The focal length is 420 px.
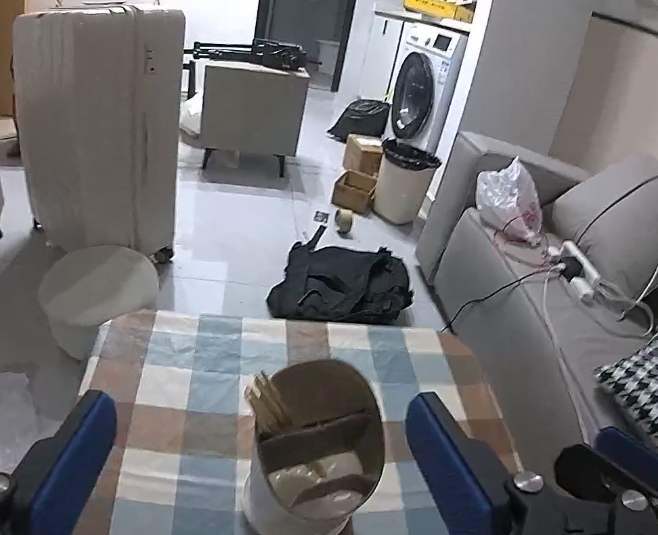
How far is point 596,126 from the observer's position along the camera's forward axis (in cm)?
141.4

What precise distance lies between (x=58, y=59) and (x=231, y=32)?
2.019 meters

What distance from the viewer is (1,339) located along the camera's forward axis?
0.781 metres

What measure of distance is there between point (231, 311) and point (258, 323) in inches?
20.76

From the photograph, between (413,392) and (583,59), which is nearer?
(413,392)

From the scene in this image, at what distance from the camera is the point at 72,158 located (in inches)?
30.63

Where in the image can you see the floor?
(232, 251)

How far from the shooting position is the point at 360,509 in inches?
15.88

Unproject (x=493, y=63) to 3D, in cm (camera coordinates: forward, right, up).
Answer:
(145.9, 69.2, 81.9)

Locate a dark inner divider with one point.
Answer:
(317,441)

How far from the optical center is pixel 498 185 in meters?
1.051

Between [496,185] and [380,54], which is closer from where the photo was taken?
[496,185]

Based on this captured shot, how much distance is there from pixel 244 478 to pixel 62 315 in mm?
548

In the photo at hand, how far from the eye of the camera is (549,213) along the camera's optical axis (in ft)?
3.857

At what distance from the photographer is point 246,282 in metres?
1.210

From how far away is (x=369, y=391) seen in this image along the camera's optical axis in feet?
1.126

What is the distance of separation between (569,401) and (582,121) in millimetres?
1381

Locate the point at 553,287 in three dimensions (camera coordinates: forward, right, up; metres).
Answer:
(0.898, 0.542, -0.040)

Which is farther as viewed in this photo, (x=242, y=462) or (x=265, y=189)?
(x=265, y=189)
